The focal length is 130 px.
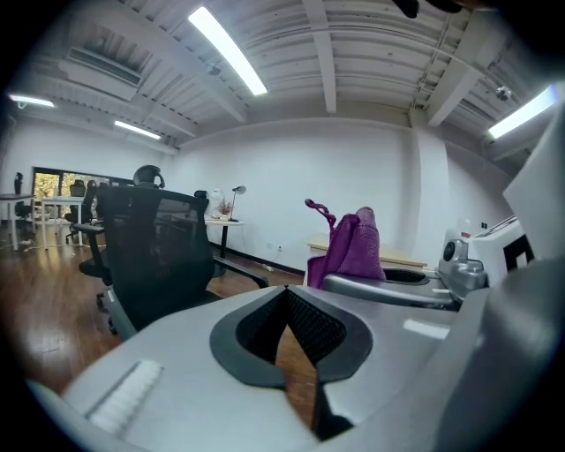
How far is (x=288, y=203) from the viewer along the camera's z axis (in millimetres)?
2136

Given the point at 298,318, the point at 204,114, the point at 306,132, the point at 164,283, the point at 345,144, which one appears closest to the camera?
the point at 298,318

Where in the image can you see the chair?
(149, 251)

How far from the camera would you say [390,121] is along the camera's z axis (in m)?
1.450

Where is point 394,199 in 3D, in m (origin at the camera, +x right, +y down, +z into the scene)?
(1.620, -0.343, 1.612)

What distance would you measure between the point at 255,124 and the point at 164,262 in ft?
8.994

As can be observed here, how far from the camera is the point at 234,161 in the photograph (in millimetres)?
2484

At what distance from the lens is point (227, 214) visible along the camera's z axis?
1598 millimetres

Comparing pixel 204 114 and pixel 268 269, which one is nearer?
pixel 268 269

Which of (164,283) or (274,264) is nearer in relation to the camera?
(164,283)

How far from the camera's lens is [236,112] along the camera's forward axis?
195.0cm

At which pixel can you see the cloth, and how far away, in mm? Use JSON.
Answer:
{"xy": [349, 249], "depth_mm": 112}

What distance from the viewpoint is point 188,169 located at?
9.869ft

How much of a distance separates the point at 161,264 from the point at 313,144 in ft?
7.623

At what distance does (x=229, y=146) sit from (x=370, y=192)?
283.9 centimetres

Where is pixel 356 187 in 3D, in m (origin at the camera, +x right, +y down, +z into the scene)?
(1.071, -0.514, 1.791)

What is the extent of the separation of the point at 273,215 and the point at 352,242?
213.1 cm

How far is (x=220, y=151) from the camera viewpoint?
262.0 cm

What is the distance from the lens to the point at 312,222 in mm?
2012
